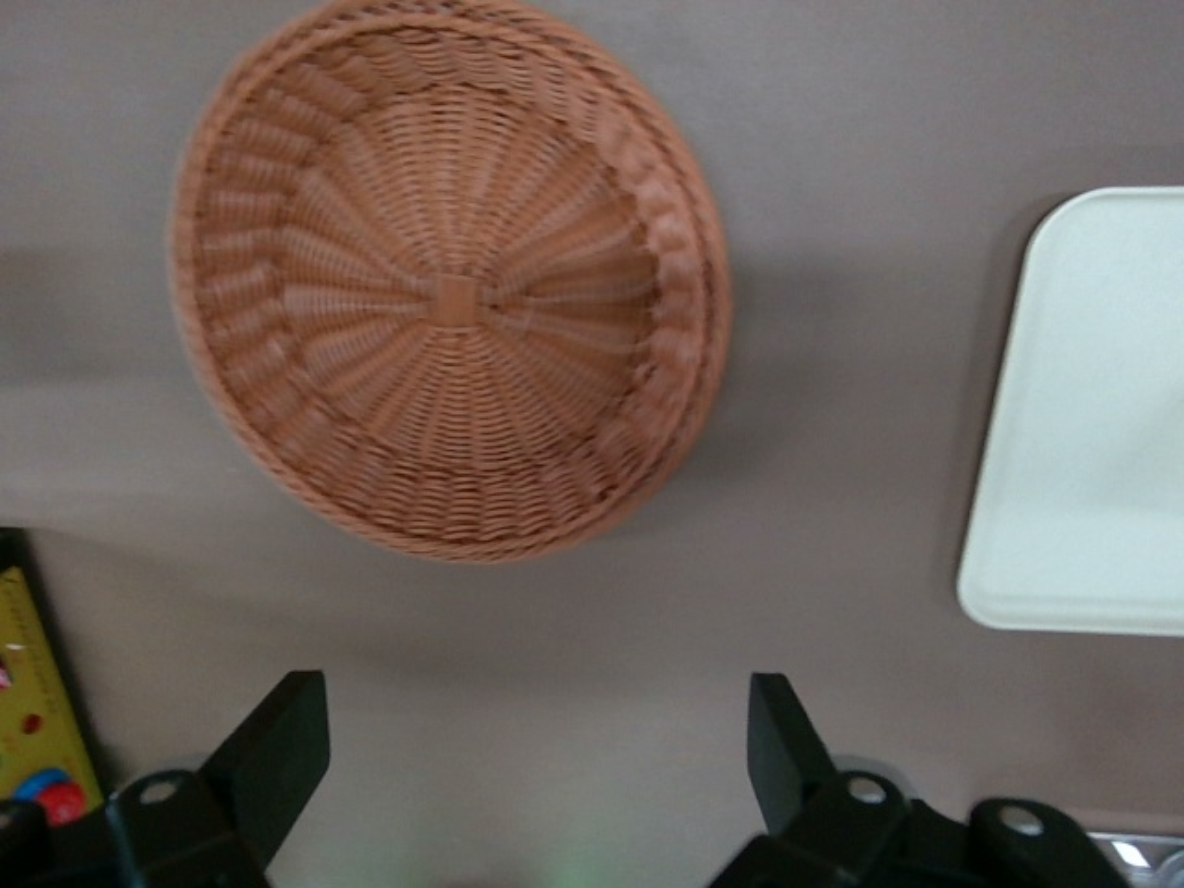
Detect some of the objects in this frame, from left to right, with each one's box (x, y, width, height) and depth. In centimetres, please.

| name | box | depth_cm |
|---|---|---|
| round wicker basket | [172, 0, 559, 562] | 40.6 |
| white plastic tray | [958, 187, 226, 448] | 43.2 |

